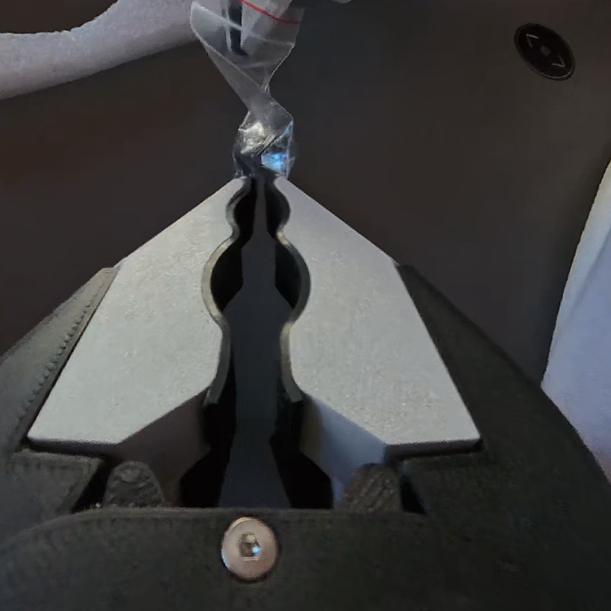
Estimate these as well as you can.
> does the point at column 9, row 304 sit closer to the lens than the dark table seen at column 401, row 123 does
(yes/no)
Yes
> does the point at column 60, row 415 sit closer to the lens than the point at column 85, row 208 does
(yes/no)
Yes
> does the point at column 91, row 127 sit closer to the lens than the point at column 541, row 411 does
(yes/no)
No
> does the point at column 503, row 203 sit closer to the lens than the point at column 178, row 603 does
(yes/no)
No
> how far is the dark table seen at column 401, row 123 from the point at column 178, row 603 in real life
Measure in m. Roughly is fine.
About 0.19 m, straight-line.
